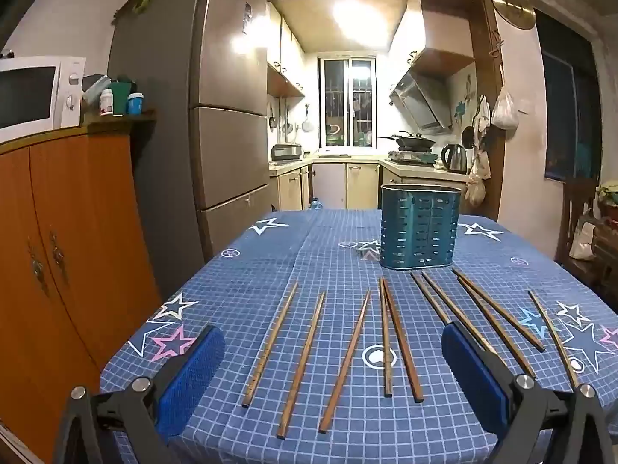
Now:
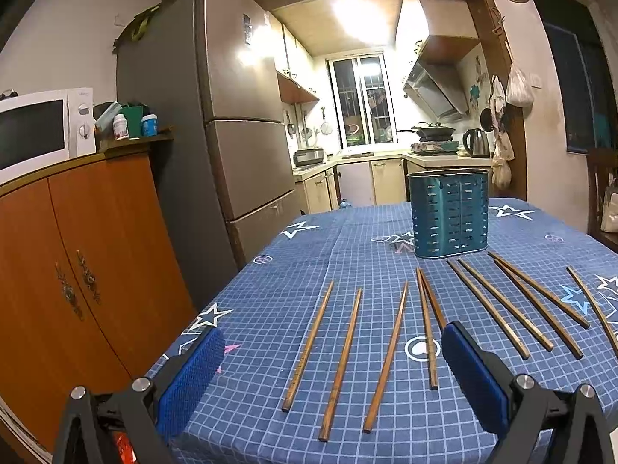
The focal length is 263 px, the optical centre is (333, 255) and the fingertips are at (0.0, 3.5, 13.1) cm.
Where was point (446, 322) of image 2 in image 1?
[405, 332]
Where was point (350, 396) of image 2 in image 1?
[308, 397]
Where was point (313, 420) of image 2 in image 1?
[271, 418]
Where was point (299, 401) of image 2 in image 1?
[258, 398]
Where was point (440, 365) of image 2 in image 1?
[395, 374]
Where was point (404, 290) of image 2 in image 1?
[366, 298]
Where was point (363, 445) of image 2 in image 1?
[318, 444]
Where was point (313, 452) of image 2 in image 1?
[271, 448]
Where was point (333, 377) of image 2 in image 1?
[292, 377]
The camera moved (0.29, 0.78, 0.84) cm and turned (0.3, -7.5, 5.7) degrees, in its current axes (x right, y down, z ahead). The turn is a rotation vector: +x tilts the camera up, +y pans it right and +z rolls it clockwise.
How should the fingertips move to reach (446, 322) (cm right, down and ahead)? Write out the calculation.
Match in image 1: (405, 332)
Lens distortion: small
With the camera's turn undone = (405, 332) rotated by (-0.3, 7.5, -5.7) degrees = (452, 328)
Disparity in x = 452 - 446 = 6 px, too small to triangulate
Estimated depth ≈ 27.2 cm
Right of the camera ≈ 12.9 cm
Down from the camera ≈ 7.6 cm
Offset = (right, down, depth) - fingertips = (12.9, 7.6, 27.2) - (0.0, 3.5, 13.1) = (12.9, 4.1, 14.1) cm
Would closing now pinch that exact spot? no
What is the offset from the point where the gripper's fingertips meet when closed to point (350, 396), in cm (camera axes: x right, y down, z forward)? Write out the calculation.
Match in image 1: (308, 397)
Lens distortion: too large to triangulate
Estimated depth ≈ 20.6 cm
Right of the camera ≈ 1.5 cm
Down from the camera ≈ 12.3 cm
Offset = (right, down, depth) - fingertips = (1.5, 12.3, 20.6) - (0.0, 3.5, 13.1) = (1.5, 8.8, 7.5) cm
Would closing now pinch that exact spot? no
